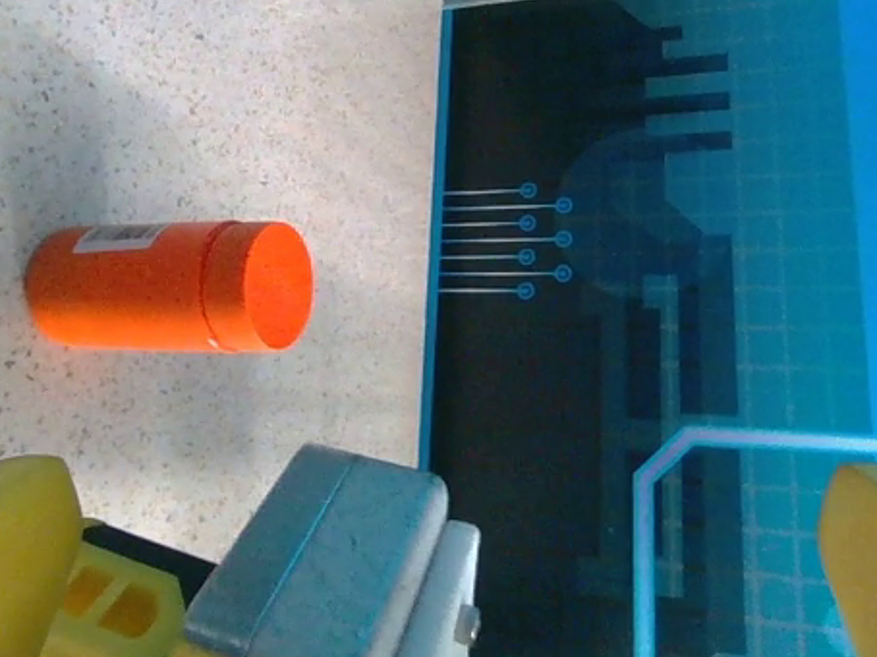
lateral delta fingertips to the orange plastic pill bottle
left: 10.5cm
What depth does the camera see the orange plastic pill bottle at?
~28.3cm
